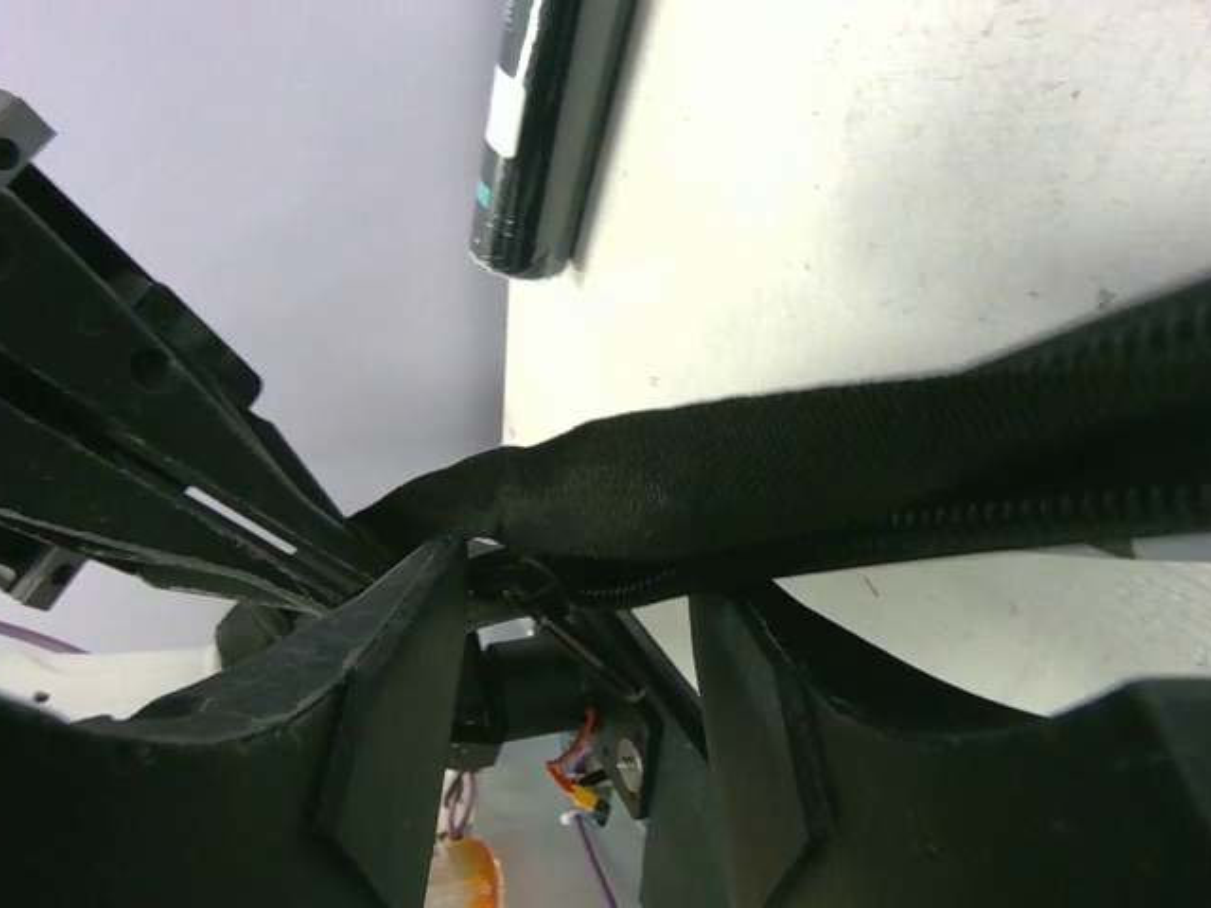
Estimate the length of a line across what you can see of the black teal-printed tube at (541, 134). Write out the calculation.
True size ≈ 6.5 cm
Endpoints: (487, 126), (602, 143)
Size in pixels = √((602 − 487)² + (143 − 126)²) = 116 px
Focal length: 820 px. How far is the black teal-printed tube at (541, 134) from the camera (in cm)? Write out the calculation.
Depth = focal length × true size ÷ size in pixels = 820 × 6.5 ÷ 116 = 45.9 cm
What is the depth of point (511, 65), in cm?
44.0
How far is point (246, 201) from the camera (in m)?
0.62
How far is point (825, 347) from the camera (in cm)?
30.3
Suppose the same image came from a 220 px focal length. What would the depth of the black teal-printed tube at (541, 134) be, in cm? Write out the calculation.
Depth = focal length × true size ÷ size in pixels = 220 × 6.5 ÷ 116 = 12.3 cm
